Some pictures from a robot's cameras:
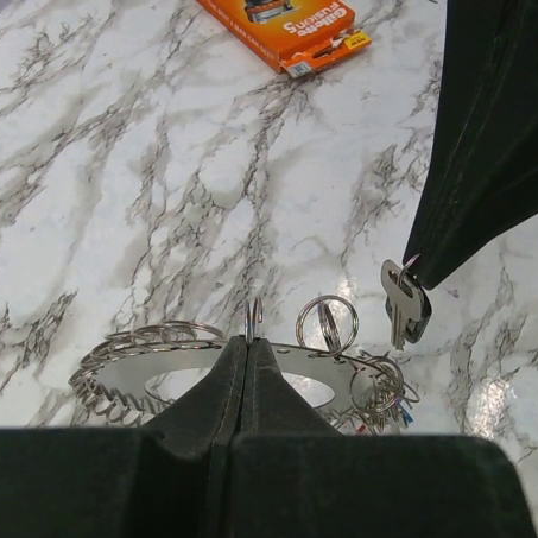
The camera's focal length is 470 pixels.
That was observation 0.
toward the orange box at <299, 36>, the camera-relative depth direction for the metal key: farther
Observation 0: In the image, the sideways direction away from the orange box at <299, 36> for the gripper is left.
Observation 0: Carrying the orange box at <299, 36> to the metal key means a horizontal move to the right in the frame.
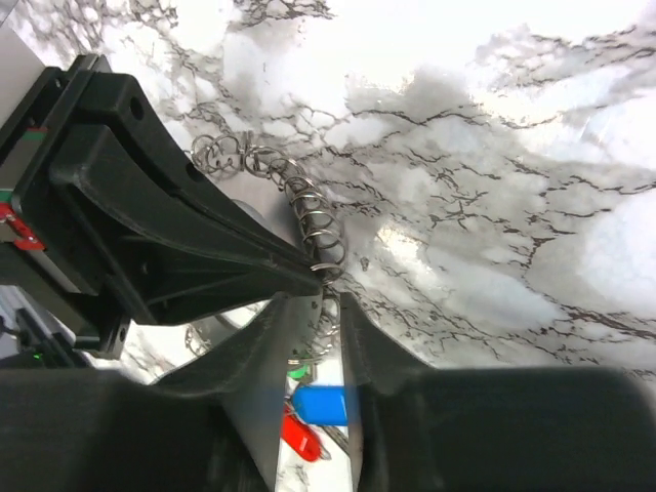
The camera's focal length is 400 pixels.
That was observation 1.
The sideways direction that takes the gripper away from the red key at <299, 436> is right.
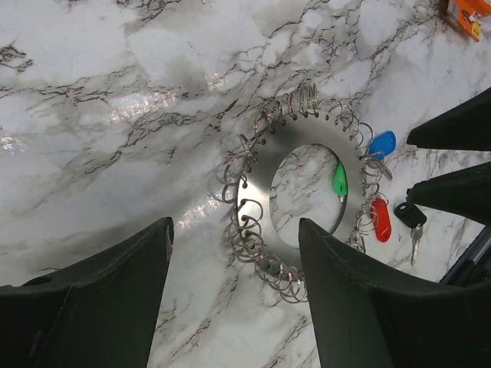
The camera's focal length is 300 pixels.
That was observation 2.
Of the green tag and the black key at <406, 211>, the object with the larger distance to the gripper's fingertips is the black key.
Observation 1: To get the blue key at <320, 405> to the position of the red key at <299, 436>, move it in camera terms 1.3 cm left, 2.5 cm down and 1.5 cm forward.
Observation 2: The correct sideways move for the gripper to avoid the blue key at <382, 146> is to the left.
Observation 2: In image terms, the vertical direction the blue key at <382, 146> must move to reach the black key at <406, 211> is down.
